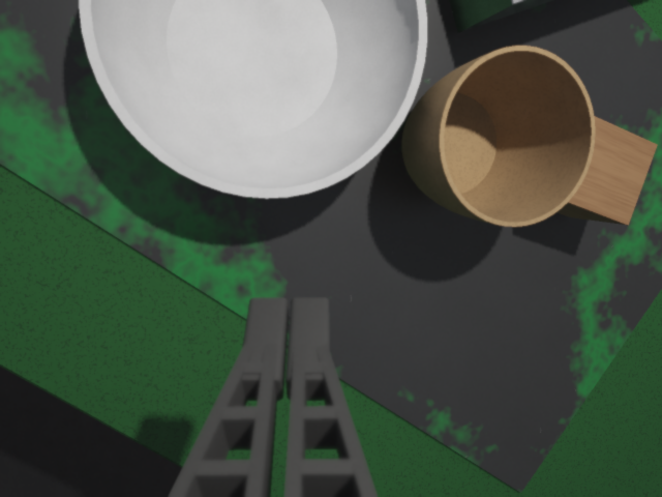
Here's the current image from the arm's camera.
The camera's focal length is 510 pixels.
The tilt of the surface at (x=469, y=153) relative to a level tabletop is 0°.
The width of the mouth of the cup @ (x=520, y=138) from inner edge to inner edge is 78 mm.
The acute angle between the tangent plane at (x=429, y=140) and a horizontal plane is 89°.
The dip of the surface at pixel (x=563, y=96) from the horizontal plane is 88°.
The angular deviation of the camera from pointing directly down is 17°.
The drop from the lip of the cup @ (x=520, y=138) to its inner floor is 67 mm.
